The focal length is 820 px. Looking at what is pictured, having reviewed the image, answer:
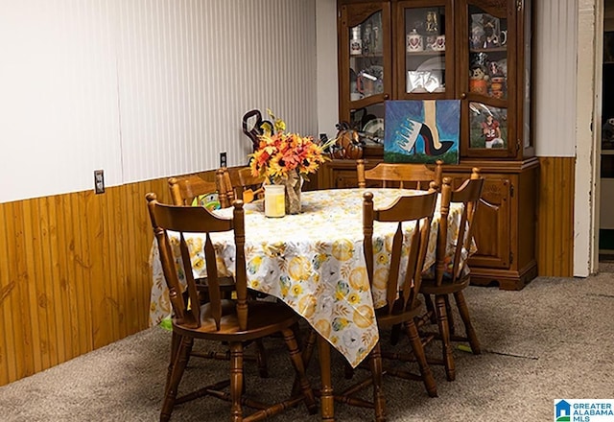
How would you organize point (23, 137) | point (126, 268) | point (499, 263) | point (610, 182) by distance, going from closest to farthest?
point (23, 137)
point (126, 268)
point (499, 263)
point (610, 182)

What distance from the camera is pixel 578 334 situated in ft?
13.9

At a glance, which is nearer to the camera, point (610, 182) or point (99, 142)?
point (99, 142)

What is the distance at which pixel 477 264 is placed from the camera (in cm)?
530

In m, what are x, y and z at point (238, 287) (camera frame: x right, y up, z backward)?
(-0.25, -0.27, -2.92)

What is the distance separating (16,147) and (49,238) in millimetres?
472

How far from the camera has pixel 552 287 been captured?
525cm

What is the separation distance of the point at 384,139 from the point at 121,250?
2.13 metres

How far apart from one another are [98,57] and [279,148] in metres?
1.22

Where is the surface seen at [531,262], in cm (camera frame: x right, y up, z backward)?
(150, -34, -546)

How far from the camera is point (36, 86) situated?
3688 mm

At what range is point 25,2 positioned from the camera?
142 inches

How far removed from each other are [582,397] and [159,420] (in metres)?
1.72

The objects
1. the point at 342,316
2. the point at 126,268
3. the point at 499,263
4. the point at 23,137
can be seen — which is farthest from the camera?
the point at 499,263

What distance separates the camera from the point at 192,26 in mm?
4719

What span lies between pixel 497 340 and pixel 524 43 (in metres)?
2.03

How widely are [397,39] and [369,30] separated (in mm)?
240

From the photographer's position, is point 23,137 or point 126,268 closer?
point 23,137

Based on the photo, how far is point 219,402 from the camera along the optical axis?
135 inches

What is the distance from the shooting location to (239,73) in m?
5.20

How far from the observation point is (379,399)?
3.13 meters

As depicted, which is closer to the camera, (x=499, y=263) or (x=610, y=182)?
(x=499, y=263)

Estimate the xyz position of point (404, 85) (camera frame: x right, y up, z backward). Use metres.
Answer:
(0.66, 0.84, -5.51)
